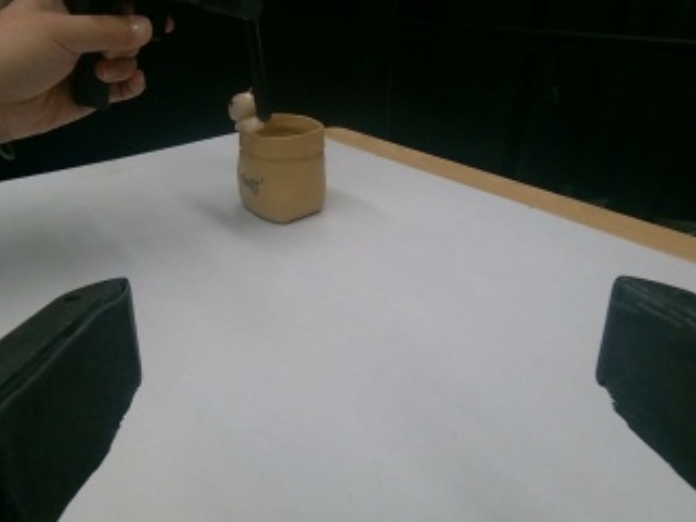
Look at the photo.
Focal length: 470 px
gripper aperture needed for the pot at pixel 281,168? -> 7.3 cm.
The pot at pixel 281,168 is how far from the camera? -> 39.1 cm.
